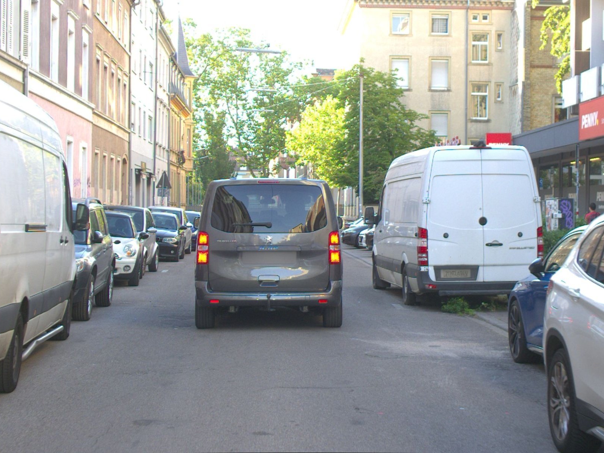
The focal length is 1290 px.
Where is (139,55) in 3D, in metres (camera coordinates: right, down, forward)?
(-7.14, -7.43, 56.58)

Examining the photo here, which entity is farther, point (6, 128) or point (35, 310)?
point (35, 310)

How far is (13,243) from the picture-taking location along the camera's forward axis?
983cm

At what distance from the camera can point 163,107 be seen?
68848 millimetres

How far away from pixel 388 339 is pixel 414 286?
617 cm

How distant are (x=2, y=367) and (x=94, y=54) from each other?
34.6 m

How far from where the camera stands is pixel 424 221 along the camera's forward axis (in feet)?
65.5

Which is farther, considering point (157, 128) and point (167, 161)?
point (167, 161)

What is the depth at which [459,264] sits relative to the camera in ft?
63.7

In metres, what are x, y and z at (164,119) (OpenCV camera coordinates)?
(-7.36, -5.71, 69.12)

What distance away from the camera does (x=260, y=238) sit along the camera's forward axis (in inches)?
604

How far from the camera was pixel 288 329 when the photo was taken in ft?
52.6

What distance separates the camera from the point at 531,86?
79809 mm

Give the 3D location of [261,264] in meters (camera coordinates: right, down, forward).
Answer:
(-0.49, 0.45, 15.38)

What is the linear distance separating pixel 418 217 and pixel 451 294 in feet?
5.82

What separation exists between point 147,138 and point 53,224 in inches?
1921

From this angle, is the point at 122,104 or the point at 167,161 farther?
the point at 167,161

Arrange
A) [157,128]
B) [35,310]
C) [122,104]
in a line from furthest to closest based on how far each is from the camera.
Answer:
[157,128], [122,104], [35,310]

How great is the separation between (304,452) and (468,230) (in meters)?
11.5

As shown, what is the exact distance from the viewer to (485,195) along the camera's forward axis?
19439 mm

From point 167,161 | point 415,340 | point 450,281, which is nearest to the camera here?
point 415,340

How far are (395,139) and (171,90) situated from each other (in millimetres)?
13254

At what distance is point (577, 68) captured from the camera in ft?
246
